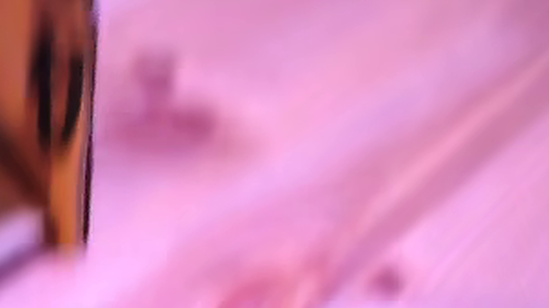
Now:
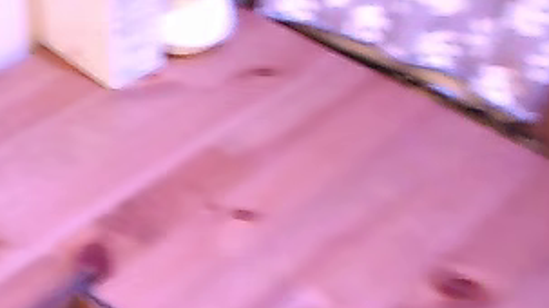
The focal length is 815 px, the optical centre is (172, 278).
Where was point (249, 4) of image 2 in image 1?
out of view
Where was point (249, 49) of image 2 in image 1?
out of view
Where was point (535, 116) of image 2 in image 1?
out of view
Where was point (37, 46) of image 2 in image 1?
out of view
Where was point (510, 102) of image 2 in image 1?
out of view
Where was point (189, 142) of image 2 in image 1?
out of view
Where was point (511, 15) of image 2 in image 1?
out of view
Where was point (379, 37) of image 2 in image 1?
out of view
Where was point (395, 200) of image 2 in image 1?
out of view
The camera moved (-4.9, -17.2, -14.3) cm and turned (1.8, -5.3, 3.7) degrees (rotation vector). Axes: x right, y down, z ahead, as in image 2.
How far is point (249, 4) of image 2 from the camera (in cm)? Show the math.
Same point in image 1: out of view, so can't triangulate
Estimated depth: about 73.9 cm
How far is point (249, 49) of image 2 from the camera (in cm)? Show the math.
Same point in image 1: out of view, so can't triangulate
Estimated depth: about 67.8 cm
